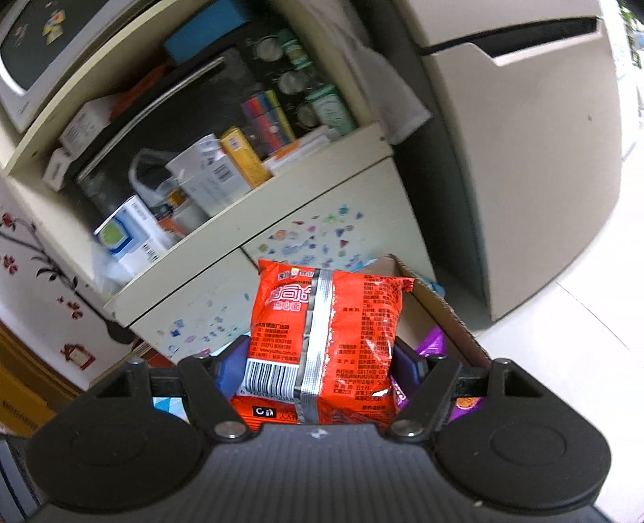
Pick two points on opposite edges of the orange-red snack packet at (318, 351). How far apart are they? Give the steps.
Real size ≈ 6.1 cm
Opposite edges: (251, 342), (390, 361)
Apparent size = √((390 - 251)² + (361 - 342)²) = 140 px
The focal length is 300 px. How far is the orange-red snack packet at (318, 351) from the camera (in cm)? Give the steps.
Distance = focal length × real size / apparent size = 300 × 6.1 / 140 = 13.1 cm
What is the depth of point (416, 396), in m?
0.07
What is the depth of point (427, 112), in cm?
37.9
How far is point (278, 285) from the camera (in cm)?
14.8
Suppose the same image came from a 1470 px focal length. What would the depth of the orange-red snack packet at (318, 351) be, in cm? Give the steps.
Distance = focal length × real size / apparent size = 1470 × 6.1 / 140 = 64.0 cm
